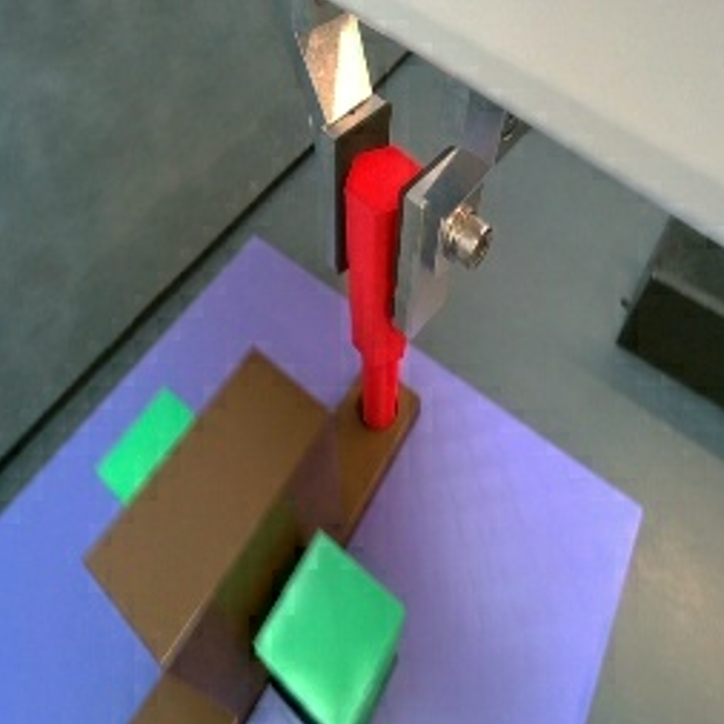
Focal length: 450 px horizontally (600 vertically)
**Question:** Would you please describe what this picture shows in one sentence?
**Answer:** A metal gripper holds a red peg with its narrow end in a hole in a brown piece, with a larger brown block and green blocks nearby on a purple-blue surface.

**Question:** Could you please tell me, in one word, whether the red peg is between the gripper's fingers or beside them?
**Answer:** Between

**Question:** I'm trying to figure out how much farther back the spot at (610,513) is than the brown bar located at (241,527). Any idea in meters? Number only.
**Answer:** 0.084

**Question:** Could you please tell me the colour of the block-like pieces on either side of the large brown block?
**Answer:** Bright green

